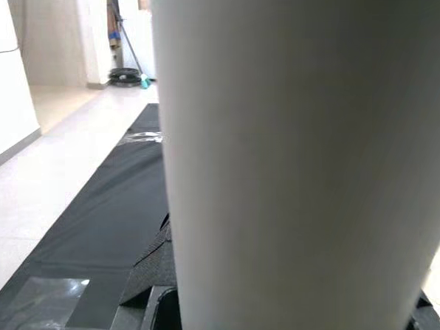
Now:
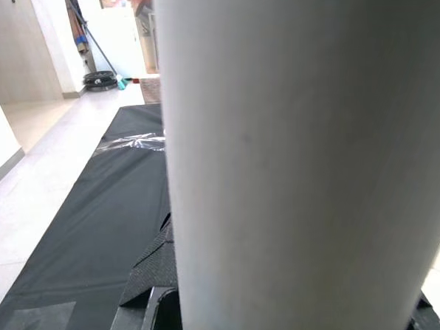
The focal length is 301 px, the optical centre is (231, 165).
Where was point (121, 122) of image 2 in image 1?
[148, 118]
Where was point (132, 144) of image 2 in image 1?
[157, 139]
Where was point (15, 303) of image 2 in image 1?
[31, 271]
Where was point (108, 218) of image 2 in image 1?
[127, 205]
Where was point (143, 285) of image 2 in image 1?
on the gripper
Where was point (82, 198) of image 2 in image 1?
[103, 182]
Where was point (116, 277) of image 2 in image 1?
[130, 262]
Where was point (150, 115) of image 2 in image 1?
hidden
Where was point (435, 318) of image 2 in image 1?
on the gripper
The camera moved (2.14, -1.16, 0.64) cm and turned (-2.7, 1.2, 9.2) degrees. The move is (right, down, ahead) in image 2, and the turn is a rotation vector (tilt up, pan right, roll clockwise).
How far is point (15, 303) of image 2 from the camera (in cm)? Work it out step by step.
Same point in image 1: (31, 271)
Lens distortion: small
Corrected for the turn = (31, 271) rotated by (2.7, -1.2, -9.2) degrees = (44, 287)
Shift in x = 44 - 15 = 29 px
Pixels from centre = 44 - 231 = -187 px
Depth = (focal length × move right - pixels from centre × move ahead) / shift = (301 × 2.14 - (-187) × 0.64) / 29 = (644.14 - (-119.68)) / 29 = 763.82 / 29 = 26.3 cm
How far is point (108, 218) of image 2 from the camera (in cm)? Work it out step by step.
Same point in image 1: (127, 205)
Lens distortion: small
Corrected for the turn = (127, 205) rotated by (2.7, -1.2, -9.2) degrees = (127, 208)
Shift in x = 127 - 108 = 19 px
Pixels from centre = 127 - 231 = -104 px
Depth = (focal length × move right - pixels from centre × move ahead) / shift = (301 × 2.14 - (-104) × 0.64) / 19 = (644.14 - (-66.56)) / 19 = 710.7 / 19 = 37.4 cm
